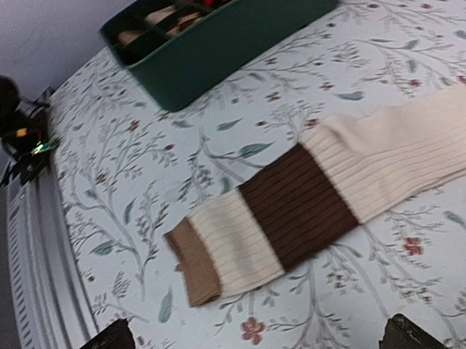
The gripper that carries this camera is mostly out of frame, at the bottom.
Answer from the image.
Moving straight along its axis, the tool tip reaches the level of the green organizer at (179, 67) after 10 inches.
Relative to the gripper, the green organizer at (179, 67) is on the left.
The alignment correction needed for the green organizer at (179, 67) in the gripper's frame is 3 inches to the left and 3 inches up.
